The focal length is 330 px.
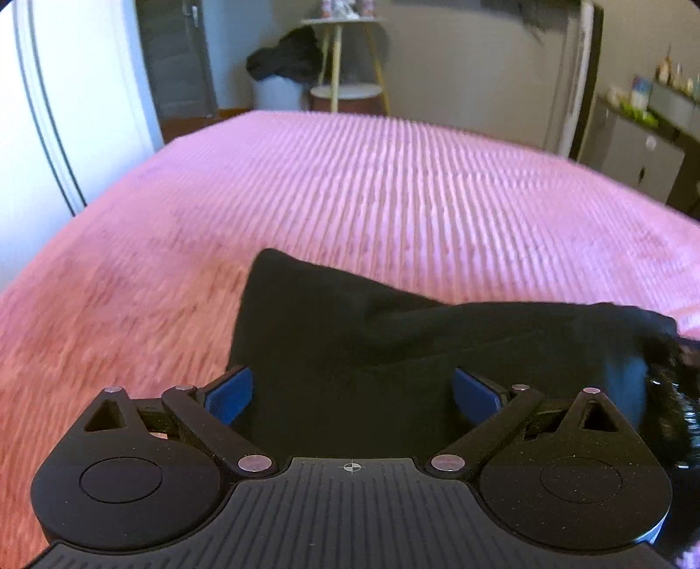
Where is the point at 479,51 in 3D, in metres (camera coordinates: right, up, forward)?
(0.762, 1.480, 1.426)

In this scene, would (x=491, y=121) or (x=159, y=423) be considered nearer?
(x=159, y=423)

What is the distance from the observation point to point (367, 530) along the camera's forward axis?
46 mm

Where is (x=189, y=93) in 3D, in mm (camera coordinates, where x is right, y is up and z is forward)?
(-1531, 1955, 2382)

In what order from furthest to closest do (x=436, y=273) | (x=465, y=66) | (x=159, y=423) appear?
(x=465, y=66)
(x=436, y=273)
(x=159, y=423)

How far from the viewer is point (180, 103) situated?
97.34 inches

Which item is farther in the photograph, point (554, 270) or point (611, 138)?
point (611, 138)

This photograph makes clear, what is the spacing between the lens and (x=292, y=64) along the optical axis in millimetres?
1632

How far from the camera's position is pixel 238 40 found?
75.53 inches

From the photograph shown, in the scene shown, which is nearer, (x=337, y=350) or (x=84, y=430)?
(x=84, y=430)

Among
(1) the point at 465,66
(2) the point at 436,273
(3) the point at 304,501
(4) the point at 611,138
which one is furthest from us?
(1) the point at 465,66

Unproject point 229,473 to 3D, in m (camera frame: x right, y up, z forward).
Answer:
(-0.026, -0.038, 0.061)

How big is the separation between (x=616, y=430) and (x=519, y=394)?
3.6cm

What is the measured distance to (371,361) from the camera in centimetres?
17.1

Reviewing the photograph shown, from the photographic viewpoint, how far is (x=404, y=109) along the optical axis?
1.89m

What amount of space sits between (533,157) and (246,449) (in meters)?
0.52

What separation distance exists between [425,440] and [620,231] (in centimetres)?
36.1

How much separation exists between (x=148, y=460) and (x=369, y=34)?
7.448 feet

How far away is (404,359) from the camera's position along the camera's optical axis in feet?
0.56

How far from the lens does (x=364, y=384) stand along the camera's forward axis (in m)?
0.16

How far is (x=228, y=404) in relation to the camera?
0.380ft

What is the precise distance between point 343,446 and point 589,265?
271mm

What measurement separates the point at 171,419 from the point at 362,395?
0.10 metres
